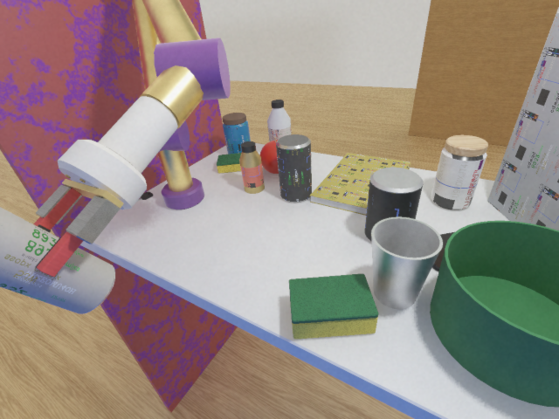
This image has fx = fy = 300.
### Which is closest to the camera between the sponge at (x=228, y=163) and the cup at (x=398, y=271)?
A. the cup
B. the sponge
A

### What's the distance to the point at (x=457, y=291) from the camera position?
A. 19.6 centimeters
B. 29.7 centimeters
B

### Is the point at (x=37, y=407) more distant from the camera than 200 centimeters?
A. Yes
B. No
B

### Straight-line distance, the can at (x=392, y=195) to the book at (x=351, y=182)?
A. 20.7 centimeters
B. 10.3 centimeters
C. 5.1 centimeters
A

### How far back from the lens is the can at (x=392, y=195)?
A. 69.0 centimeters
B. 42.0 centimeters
B

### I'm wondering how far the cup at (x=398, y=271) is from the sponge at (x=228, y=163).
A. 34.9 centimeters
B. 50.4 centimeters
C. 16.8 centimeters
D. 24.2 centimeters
B

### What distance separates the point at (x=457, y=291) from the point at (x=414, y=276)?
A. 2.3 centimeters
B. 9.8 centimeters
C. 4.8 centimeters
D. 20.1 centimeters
C

